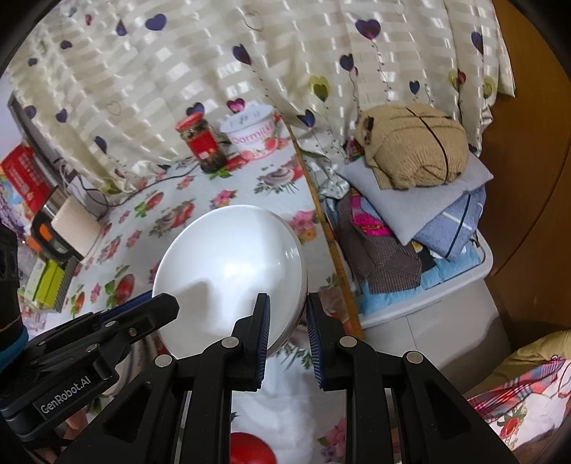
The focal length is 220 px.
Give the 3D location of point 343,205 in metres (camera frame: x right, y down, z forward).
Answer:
(0.162, -0.102, 0.586)

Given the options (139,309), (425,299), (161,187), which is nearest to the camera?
(139,309)

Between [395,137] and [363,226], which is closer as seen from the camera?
[395,137]

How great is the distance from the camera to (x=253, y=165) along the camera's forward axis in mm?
416

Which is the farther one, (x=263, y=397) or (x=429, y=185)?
(x=429, y=185)

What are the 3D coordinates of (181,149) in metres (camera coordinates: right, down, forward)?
(-0.296, -0.265, 0.535)

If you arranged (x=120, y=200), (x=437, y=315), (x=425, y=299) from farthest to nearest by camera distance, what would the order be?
(x=437, y=315) → (x=120, y=200) → (x=425, y=299)

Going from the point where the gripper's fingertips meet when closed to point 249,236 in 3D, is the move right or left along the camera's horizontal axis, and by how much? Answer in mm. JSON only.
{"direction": "left", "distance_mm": 28}

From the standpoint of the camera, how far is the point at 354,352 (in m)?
0.071

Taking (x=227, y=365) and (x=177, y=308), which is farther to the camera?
(x=177, y=308)

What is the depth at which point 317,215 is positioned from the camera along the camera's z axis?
0.910 feet

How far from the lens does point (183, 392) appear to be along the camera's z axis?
0.207 feet

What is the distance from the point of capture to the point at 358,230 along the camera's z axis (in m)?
0.537

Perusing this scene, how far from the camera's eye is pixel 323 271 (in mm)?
231

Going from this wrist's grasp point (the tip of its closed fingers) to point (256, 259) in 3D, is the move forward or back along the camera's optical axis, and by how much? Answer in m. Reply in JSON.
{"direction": "forward", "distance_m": 0.041}

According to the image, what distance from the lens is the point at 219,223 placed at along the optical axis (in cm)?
16.4

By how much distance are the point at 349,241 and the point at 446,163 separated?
312 mm

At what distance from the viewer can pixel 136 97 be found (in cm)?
37.3

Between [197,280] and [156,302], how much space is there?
5.0 centimetres

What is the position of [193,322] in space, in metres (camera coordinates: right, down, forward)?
(-0.070, 0.062, 0.151)

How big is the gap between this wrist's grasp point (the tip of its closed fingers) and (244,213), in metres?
0.071

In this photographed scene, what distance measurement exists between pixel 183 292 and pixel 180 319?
23 millimetres

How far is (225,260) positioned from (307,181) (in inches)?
8.04

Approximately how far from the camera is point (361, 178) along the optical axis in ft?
1.693

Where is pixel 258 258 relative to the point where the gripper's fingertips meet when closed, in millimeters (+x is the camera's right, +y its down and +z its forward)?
(-22, -24, 41)

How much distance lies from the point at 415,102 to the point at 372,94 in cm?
16.6

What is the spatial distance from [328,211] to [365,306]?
28.8cm
